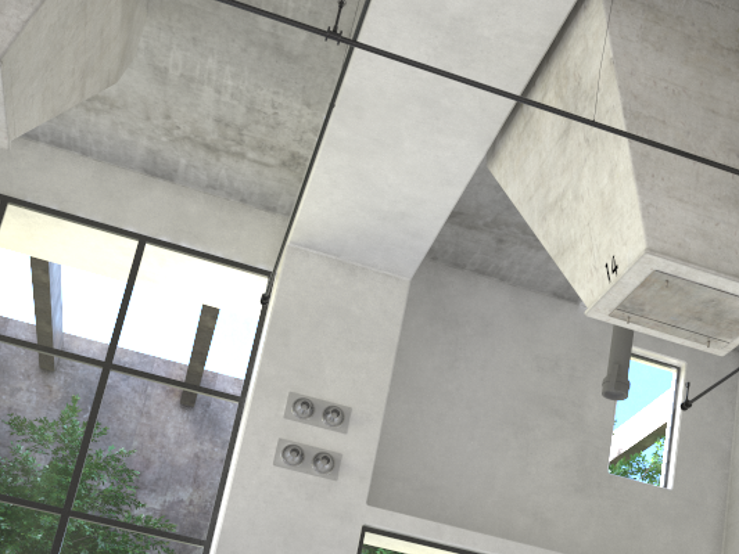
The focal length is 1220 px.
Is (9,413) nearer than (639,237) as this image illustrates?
No

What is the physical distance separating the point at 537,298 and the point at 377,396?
9.57 feet

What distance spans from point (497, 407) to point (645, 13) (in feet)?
20.1

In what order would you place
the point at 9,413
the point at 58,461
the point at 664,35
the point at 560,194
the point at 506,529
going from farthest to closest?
the point at 9,413
the point at 58,461
the point at 506,529
the point at 560,194
the point at 664,35

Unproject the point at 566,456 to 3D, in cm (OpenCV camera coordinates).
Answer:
(234, 211, 1428)

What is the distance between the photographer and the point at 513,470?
554 inches

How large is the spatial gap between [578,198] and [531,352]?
5.35m

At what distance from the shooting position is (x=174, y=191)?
14.6m

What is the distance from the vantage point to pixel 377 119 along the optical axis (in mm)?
11354

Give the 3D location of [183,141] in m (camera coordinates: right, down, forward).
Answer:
(-1.97, -1.40, 13.83)

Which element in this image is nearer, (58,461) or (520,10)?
(520,10)

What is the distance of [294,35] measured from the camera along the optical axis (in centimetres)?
1182

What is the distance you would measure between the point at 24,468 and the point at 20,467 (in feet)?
0.44

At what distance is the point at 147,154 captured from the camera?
14.2 metres

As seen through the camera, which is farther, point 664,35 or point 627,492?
point 627,492

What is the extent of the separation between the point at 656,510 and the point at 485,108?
5.92m

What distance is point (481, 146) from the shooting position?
11.4m

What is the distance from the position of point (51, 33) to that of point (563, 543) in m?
8.06

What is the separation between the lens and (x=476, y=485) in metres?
13.9

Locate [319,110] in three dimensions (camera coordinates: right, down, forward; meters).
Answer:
(-0.47, -1.63, 12.76)

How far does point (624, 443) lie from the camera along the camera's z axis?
39591mm

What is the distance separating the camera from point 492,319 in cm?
1483

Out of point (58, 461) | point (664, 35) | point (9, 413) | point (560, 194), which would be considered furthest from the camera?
point (9, 413)
